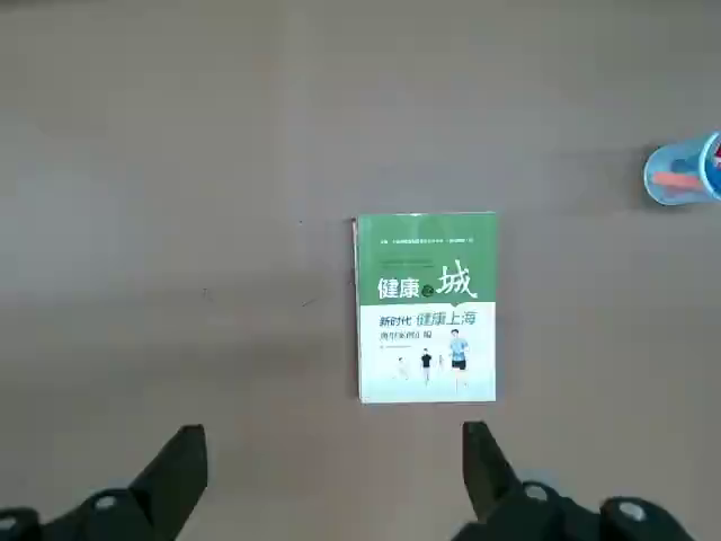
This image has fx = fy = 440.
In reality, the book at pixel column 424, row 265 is 17.4cm wide.
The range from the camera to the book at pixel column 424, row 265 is 54.6cm.
